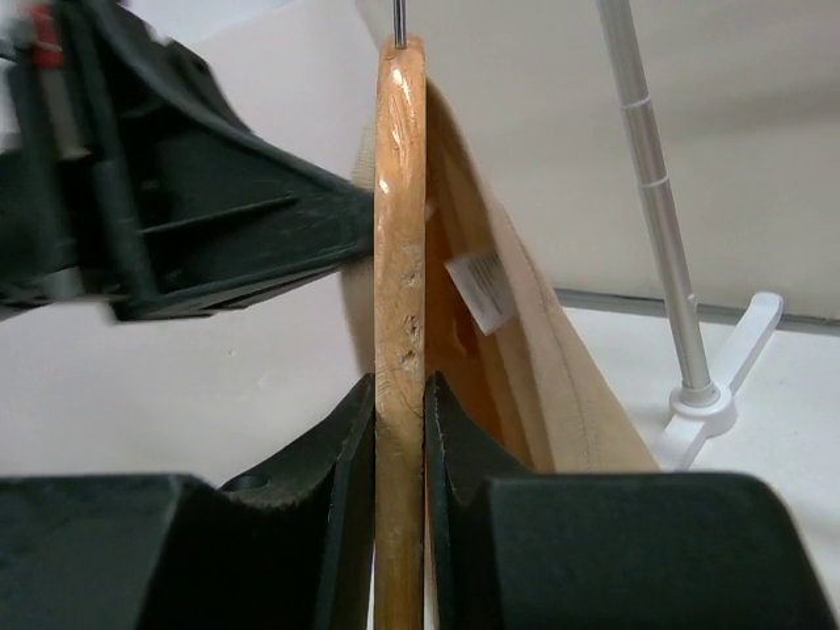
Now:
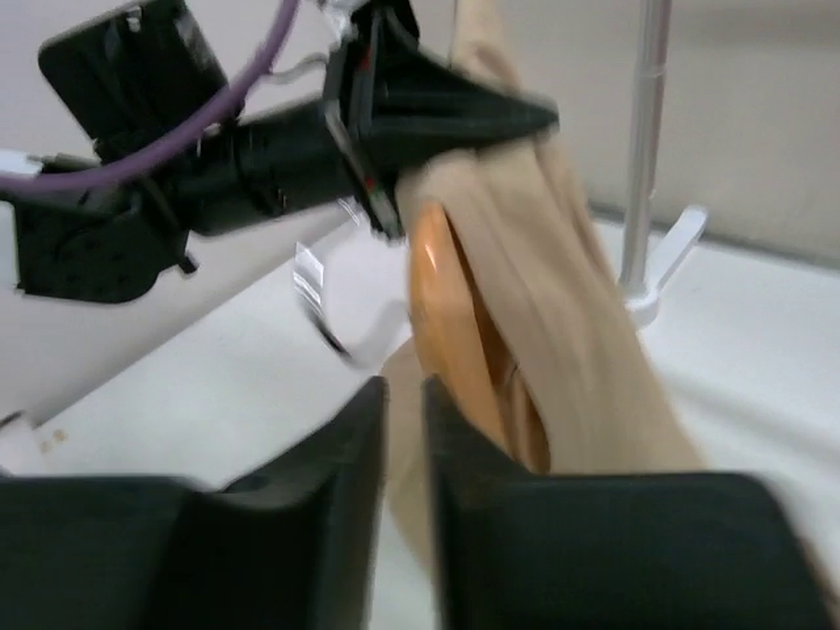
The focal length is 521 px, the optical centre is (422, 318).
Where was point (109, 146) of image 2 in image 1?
moved
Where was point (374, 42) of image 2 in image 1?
moved
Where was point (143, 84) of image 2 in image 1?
moved
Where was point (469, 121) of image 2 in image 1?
moved
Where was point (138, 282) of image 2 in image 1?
moved
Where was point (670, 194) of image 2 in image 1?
[735, 281]
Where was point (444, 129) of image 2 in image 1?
moved
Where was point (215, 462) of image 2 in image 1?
hidden
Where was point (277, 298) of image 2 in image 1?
hidden
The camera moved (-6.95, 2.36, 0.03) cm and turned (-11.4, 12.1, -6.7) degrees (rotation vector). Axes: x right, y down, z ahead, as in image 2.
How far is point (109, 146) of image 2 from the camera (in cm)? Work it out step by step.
Match in image 1: it moved, so can't triangulate
Depth ~ 25.4 cm
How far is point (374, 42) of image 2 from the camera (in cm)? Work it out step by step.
Match in image 1: it moved, so can't triangulate
Depth ~ 25.4 cm
